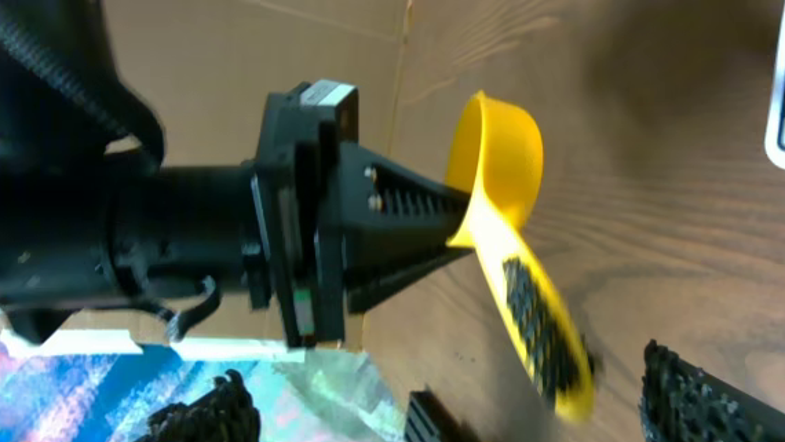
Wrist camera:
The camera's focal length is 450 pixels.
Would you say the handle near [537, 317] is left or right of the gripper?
right
